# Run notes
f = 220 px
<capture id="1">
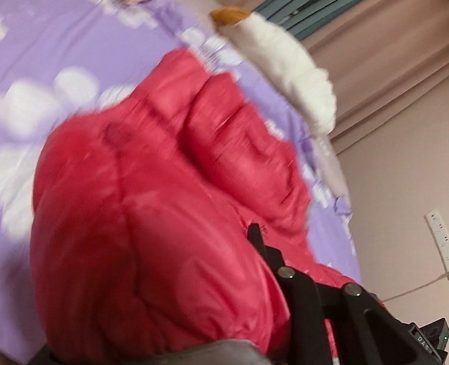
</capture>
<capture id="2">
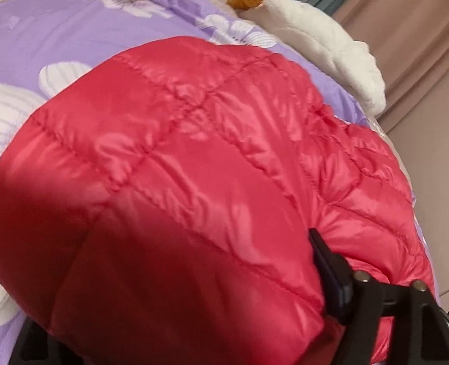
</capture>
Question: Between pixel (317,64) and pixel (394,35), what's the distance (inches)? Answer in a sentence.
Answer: From pixel (317,64) to pixel (394,35) it is 39.6 inches.

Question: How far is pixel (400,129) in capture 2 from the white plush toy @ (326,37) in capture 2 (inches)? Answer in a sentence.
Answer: A string stretched from pixel (400,129) in capture 2 to the white plush toy @ (326,37) in capture 2 would measure 49.4 inches.

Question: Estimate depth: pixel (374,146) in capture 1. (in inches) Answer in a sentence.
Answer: From the lens, pixel (374,146) in capture 1 is about 54.4 inches away.

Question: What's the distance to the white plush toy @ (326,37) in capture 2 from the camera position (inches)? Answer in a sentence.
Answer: The camera sees the white plush toy @ (326,37) in capture 2 at a depth of 18.6 inches.

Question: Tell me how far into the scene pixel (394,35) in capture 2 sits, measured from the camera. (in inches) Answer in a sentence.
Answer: Measured from the camera, pixel (394,35) in capture 2 is 31.6 inches away.

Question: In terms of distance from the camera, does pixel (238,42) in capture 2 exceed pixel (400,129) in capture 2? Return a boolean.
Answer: False

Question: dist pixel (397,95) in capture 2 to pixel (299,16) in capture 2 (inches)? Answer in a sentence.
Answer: Pixel (397,95) in capture 2 and pixel (299,16) in capture 2 sit about 46.5 inches from each other.

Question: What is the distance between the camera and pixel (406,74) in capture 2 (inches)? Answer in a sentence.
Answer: The distance from the camera to pixel (406,74) in capture 2 comes out to 38.0 inches.

